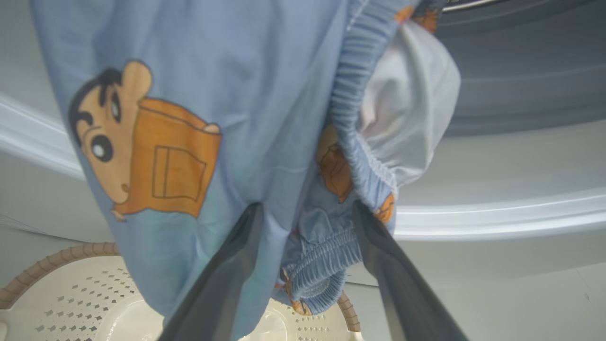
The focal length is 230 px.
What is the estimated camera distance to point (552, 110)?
0.365 feet
